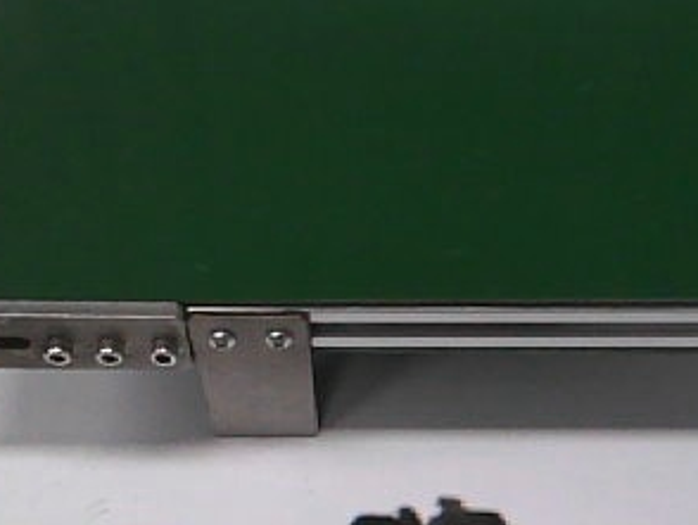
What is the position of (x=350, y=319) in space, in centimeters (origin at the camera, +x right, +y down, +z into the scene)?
(0.0, 1.6, 32.1)

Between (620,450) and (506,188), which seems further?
(620,450)

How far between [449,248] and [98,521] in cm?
13.7

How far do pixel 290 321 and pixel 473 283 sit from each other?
5.2 cm

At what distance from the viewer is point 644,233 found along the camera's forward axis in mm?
332

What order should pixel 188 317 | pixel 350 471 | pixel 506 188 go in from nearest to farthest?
pixel 188 317 → pixel 506 188 → pixel 350 471

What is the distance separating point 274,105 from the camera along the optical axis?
14.37 inches

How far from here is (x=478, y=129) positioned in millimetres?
358

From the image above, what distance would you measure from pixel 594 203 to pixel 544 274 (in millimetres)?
31

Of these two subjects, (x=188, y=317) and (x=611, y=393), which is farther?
(x=611, y=393)

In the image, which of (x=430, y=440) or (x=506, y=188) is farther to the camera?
(x=430, y=440)

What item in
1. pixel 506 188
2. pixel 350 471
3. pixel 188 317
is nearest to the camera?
pixel 188 317

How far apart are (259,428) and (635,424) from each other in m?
0.12

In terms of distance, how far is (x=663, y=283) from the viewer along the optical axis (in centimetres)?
32.1

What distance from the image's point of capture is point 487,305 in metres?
0.32

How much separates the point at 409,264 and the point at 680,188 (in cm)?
8.6

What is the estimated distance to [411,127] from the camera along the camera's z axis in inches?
14.13

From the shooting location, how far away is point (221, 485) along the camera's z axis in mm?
365

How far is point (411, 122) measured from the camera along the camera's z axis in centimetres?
36.0

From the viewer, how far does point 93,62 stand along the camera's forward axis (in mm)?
376

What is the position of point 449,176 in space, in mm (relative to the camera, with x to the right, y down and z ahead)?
(30, -25, 347)

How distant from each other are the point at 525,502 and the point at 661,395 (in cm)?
6.1

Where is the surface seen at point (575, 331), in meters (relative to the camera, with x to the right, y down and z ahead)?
(0.064, 0.019, 0.324)
